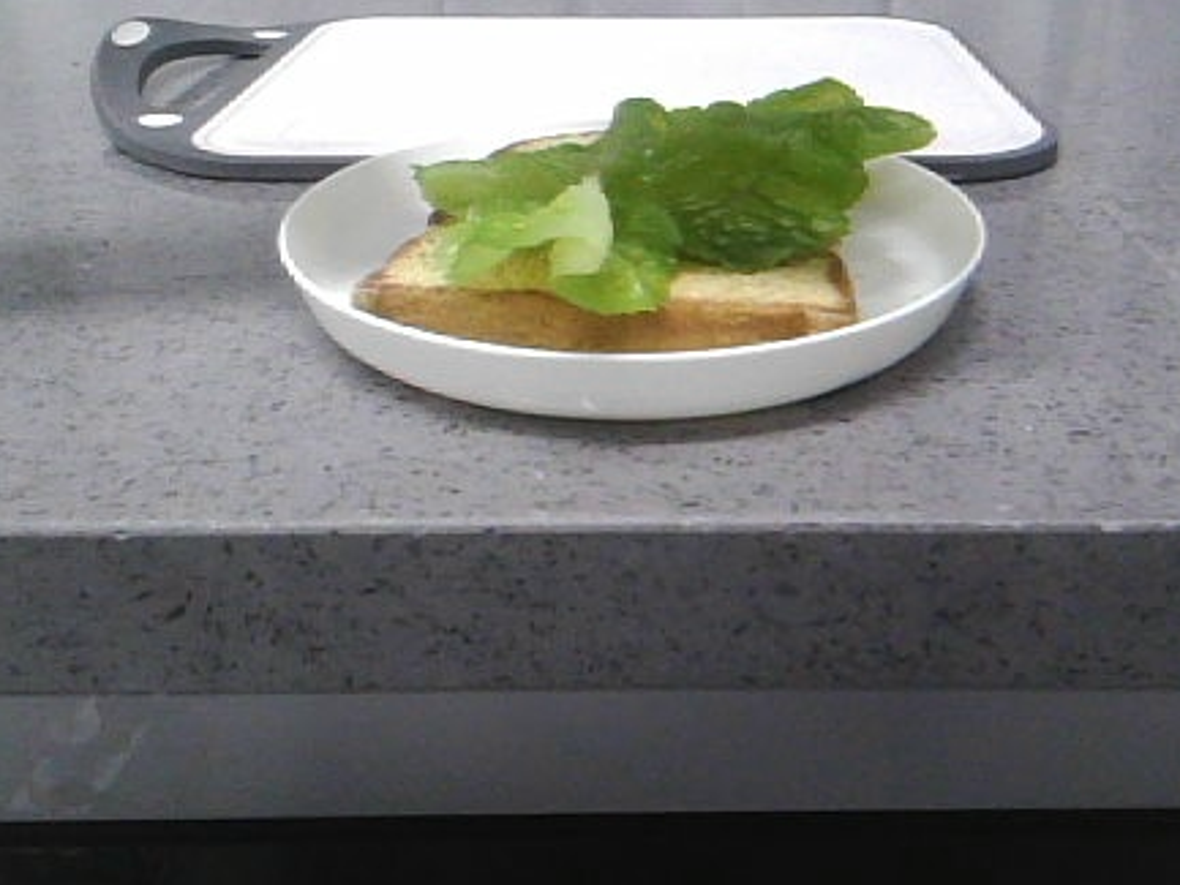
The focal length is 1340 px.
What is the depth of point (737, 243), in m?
0.33
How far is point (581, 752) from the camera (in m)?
0.30
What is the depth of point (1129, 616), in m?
0.27
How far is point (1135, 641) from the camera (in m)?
0.27
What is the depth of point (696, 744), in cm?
30.4
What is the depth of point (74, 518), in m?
0.26
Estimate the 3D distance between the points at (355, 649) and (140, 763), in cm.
7.5
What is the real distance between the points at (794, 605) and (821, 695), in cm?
4.5
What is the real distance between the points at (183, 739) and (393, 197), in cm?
17.0
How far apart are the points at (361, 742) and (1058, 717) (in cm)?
15.8
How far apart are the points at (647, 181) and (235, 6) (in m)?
0.60
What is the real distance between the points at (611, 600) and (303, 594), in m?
0.06
